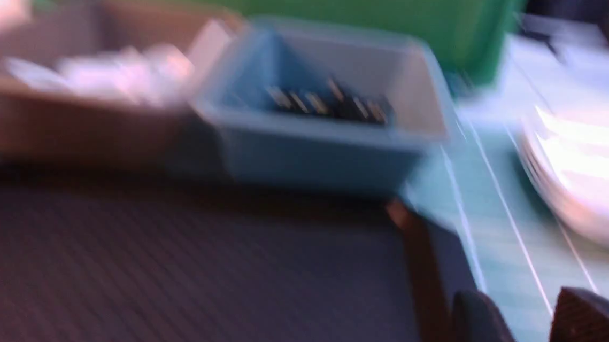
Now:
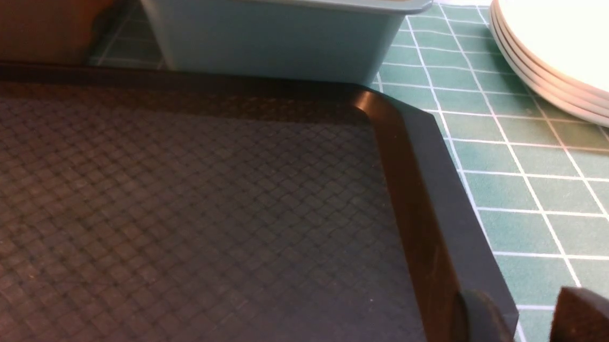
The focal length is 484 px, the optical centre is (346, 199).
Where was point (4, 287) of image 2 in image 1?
out of view
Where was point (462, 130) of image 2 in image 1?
[486, 242]
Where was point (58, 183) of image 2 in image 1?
[124, 273]
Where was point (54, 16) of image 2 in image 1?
[139, 132]
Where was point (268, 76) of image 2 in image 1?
[312, 187]
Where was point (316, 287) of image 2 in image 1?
out of view
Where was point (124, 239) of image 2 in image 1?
[174, 327]
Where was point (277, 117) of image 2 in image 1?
[316, 224]
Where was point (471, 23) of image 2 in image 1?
[502, 148]
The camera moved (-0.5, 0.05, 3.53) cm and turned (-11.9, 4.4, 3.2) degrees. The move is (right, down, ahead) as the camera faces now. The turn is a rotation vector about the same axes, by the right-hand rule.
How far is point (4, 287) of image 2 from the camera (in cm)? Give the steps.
Match in image 1: out of view, so can't triangulate
Depth ≈ 23.2 cm
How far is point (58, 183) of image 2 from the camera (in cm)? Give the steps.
Match in image 1: (124, 273)
Lens distortion: small
With the camera's turn undone = (124, 273) rotated by (11.9, -4.4, -3.2) degrees = (82, 186)
Parallax in x = 82 − 58 = 24 px
Pixels from centre = 82 − 346 = -264 px
Depth = (focal length × move right − pixels from centre × move ahead) / parallax = (484 × (-0.5) − (-264) × 3.53) / 24 = (-242 − (-931.92)) / 24 = 689.92 / 24 = 28.7 cm
